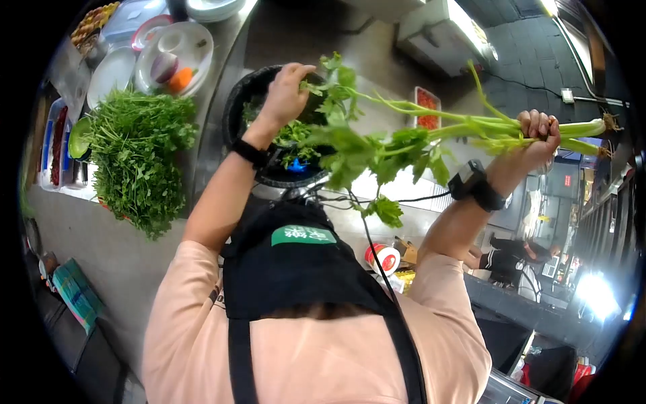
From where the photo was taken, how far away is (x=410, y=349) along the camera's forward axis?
0.172 m

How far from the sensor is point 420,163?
260 millimetres

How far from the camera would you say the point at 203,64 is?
0.427 metres

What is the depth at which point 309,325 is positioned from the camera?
19.0 cm

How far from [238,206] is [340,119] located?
0.610ft

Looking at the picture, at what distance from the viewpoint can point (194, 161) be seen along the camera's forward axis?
1.557ft

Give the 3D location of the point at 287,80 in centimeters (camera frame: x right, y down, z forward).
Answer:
(-8.1, -20.6, 30.0)

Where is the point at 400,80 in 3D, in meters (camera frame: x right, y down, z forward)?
(0.696, -1.291, 1.849)

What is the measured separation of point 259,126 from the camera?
29.5 cm

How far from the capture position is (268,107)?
0.990 ft

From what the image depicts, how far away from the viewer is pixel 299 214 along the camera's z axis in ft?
1.635

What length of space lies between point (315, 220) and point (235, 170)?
265mm

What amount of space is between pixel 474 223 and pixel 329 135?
10.92 inches

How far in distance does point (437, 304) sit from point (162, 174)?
564 millimetres

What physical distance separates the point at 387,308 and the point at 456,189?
0.206m

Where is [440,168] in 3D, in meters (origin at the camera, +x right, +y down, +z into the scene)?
(0.138, -0.044, 0.244)

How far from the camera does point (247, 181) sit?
11.65 inches

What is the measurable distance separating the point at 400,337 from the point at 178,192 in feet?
1.747
